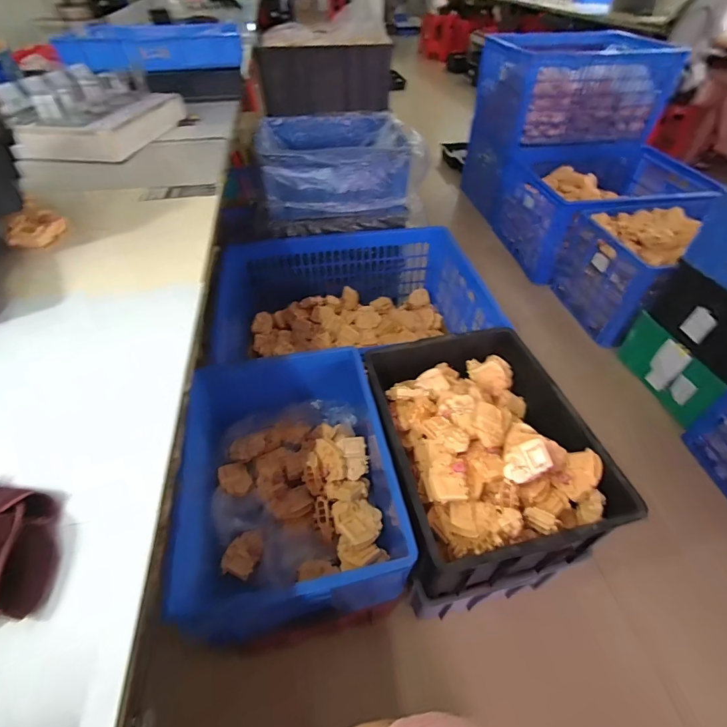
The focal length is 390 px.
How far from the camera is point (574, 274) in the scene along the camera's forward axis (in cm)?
174.4

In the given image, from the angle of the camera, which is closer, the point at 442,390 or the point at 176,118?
the point at 442,390

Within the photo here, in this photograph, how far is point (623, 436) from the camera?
4.471ft

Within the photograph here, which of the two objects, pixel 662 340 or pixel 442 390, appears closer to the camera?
pixel 442 390

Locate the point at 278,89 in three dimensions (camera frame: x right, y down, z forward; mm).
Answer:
(-325, -1052, 1514)

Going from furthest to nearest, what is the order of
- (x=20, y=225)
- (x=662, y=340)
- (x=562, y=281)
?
1. (x=562, y=281)
2. (x=662, y=340)
3. (x=20, y=225)

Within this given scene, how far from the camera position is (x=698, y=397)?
1330mm

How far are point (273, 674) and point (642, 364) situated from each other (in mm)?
1535

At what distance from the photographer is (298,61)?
1452 mm

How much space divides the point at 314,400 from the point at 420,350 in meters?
0.30

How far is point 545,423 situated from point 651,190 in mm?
1999

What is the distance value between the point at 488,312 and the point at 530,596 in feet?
2.53

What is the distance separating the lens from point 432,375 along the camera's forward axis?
982 mm

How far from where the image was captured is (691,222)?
1587 millimetres

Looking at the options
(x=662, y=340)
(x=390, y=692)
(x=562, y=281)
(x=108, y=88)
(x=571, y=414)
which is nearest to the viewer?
(x=571, y=414)

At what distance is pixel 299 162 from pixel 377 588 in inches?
46.61

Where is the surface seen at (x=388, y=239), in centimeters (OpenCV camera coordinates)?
(9.4, -46.1, 146.9)

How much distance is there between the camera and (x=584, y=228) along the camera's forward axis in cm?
165.6

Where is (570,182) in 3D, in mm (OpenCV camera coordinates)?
(1077, -945, 2052)

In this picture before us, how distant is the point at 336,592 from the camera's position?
2.417ft

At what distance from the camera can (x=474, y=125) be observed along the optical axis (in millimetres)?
2375

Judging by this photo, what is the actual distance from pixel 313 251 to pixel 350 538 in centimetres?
100.0

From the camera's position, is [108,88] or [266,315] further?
[266,315]
